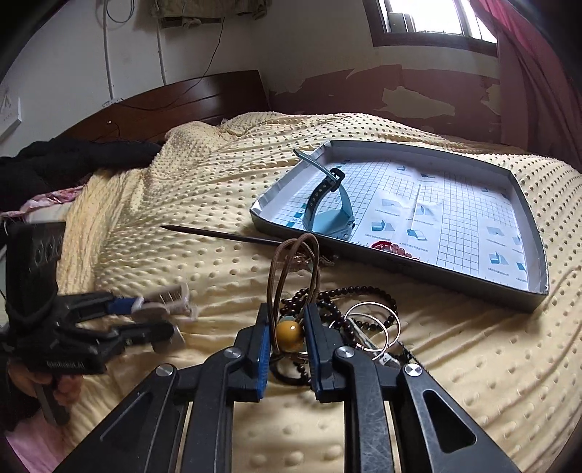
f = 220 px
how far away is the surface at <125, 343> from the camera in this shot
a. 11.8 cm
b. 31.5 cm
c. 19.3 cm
a. 11.8 cm
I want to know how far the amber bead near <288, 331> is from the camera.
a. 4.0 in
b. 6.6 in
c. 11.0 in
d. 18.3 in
a. 4.0 in
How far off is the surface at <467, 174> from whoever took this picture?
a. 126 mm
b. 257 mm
b. 257 mm
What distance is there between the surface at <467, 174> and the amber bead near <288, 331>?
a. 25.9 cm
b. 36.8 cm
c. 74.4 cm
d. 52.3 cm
b. 36.8 cm
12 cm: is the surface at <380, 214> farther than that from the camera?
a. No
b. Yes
b. Yes
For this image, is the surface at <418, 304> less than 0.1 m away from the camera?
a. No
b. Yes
a. No
